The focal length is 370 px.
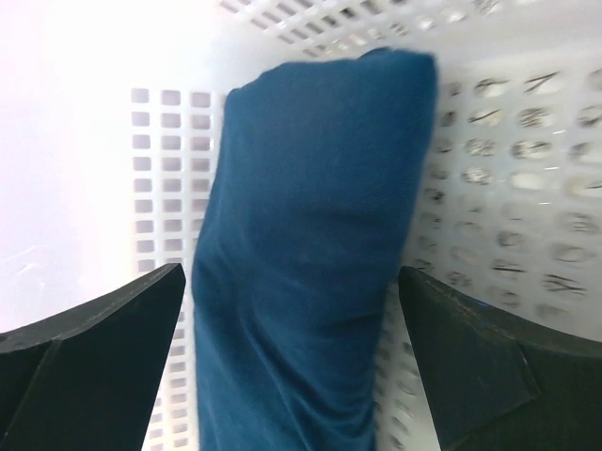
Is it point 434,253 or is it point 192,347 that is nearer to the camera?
point 434,253

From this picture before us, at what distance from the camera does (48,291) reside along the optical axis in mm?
189

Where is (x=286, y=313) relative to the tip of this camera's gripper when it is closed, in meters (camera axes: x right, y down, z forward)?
(-0.001, 0.012, -0.018)

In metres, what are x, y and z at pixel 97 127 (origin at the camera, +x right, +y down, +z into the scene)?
(-0.093, -0.048, 0.174)

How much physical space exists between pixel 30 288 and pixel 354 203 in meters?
0.17

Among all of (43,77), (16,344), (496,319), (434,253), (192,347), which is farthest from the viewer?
(192,347)

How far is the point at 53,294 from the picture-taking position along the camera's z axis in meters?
0.19

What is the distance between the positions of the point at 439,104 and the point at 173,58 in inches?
4.53

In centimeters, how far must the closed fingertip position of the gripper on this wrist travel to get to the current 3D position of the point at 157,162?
8.5

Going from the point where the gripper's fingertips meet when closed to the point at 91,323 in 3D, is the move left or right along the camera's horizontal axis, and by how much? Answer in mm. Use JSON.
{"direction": "left", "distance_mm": 46}

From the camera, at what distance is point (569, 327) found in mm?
107

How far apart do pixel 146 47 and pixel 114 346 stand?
13.1 cm

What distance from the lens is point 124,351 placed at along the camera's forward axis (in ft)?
0.33

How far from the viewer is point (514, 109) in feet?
0.37

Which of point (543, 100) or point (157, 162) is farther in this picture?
point (157, 162)

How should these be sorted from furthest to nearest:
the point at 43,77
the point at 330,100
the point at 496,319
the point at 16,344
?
the point at 43,77 → the point at 330,100 → the point at 496,319 → the point at 16,344

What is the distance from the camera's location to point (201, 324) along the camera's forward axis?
0.521 feet

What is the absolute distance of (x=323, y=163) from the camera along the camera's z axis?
118 millimetres

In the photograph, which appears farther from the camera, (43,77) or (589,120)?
(43,77)

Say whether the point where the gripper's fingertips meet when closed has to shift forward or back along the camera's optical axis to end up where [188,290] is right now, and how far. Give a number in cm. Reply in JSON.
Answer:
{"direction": "forward", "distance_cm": 4.4}

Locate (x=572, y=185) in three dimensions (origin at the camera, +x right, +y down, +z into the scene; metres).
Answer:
(0.079, -0.012, 0.103)

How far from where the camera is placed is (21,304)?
0.18 m

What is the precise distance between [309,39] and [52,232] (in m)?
0.15

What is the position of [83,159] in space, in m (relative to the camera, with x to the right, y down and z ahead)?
(-0.103, -0.034, 0.179)

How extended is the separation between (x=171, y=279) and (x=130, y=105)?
8.7 cm

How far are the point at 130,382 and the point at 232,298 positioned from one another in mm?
52

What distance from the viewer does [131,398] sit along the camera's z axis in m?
0.10
